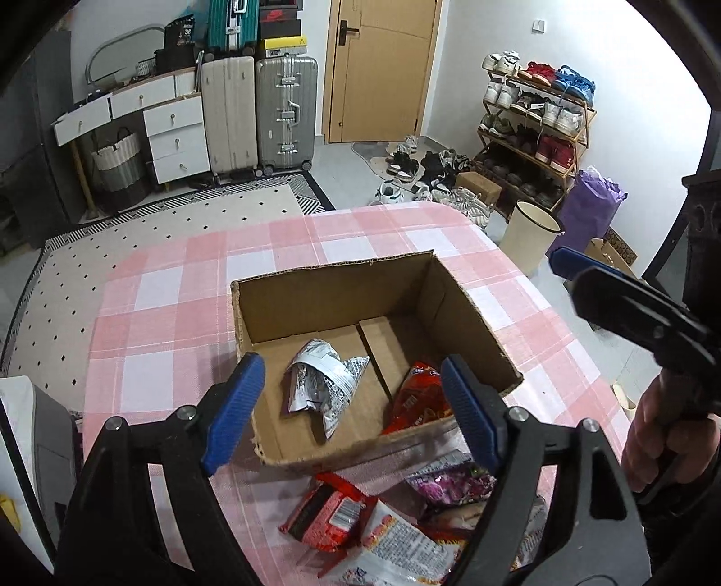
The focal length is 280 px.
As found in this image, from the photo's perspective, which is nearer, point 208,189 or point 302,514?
point 302,514

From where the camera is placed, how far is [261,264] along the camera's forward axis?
48.0 cm

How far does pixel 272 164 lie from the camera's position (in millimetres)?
2133

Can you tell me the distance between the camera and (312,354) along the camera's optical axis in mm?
296

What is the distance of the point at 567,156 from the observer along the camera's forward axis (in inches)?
55.20

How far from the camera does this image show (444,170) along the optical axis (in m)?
2.33

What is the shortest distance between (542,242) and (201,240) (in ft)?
5.43

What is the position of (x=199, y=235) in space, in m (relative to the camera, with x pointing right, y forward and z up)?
(-0.329, 0.521, 0.103)

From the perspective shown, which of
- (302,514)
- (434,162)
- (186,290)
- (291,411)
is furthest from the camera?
(434,162)

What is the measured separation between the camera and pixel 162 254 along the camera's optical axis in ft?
1.55

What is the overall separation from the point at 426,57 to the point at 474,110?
965 mm

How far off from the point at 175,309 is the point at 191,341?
0.08m

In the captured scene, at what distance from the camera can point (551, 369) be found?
0.37 m

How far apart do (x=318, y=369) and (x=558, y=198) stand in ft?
7.26

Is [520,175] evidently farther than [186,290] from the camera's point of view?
Yes

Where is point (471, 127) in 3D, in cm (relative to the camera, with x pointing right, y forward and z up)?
(135.4, 262.7, 180.6)

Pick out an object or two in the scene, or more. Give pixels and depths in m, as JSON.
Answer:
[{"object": "open cardboard box", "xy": [334, 289], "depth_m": 0.335}, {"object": "red wrapped snack", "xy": [327, 514], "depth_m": 0.190}, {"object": "purple bag", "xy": [455, 485], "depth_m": 0.194}, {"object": "pink-checked counter", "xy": [180, 289], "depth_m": 0.414}, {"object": "red snack bag", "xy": [417, 397], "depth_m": 0.287}, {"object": "crumpled silver-and-white snack packet", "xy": [322, 383], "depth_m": 0.289}]

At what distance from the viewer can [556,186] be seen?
167.6cm
